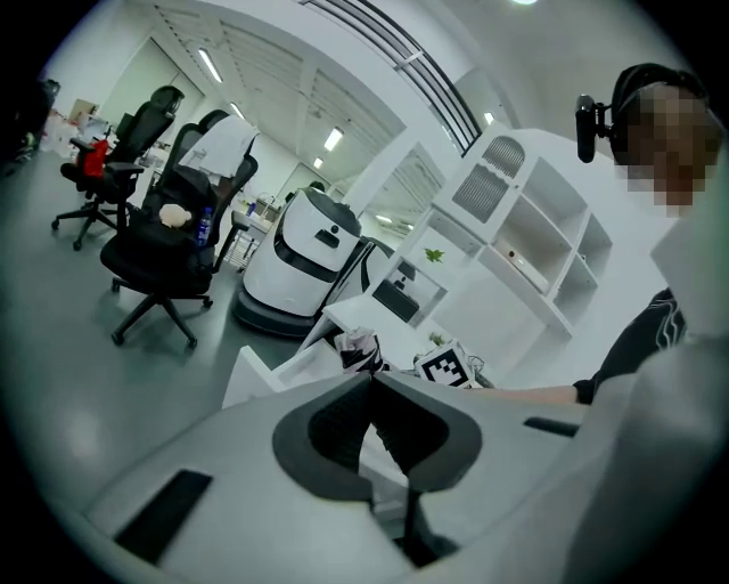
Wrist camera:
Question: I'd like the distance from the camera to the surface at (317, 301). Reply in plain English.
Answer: The range from the camera to the surface at (317, 301) is 124.7 centimetres.

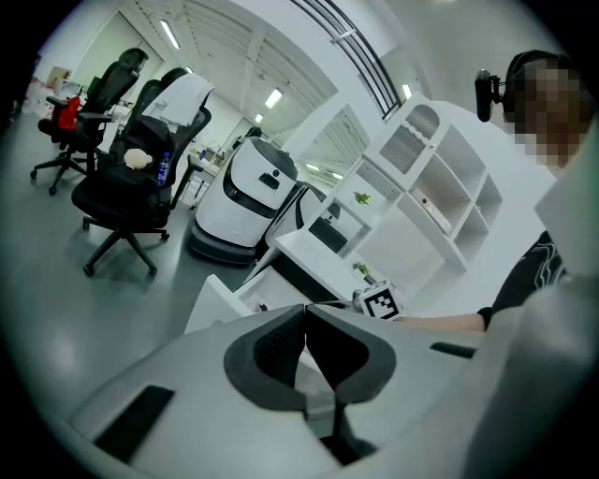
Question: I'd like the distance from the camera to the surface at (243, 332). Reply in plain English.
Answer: The range from the camera to the surface at (243, 332) is 6.5 centimetres.

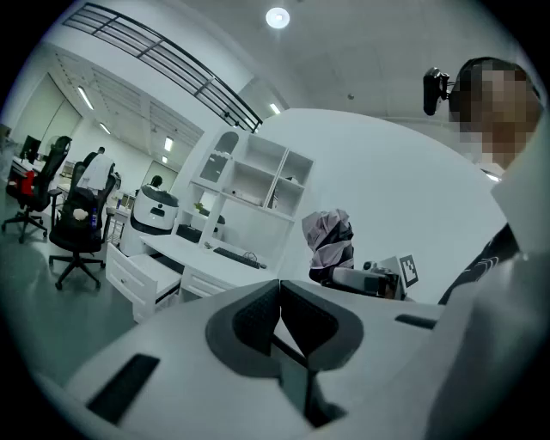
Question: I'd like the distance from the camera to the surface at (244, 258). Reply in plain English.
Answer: The range from the camera to the surface at (244, 258) is 116.9 centimetres.

